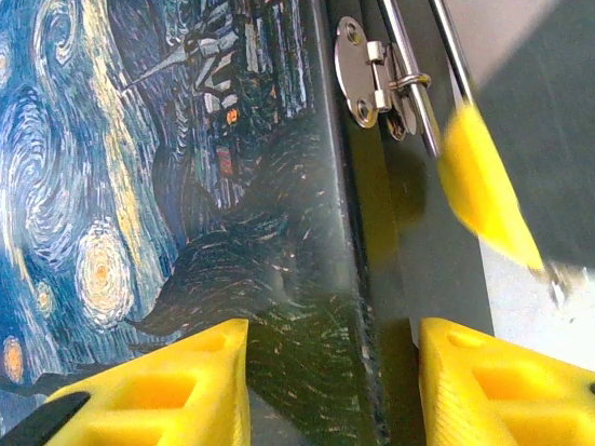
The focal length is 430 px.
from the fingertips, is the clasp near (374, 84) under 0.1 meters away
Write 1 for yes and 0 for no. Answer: 1
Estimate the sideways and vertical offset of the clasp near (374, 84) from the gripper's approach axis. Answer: 0.007 meters right, 0.052 meters up
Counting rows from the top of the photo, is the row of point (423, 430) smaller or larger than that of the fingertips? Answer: larger
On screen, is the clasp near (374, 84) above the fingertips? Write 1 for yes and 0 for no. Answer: 1
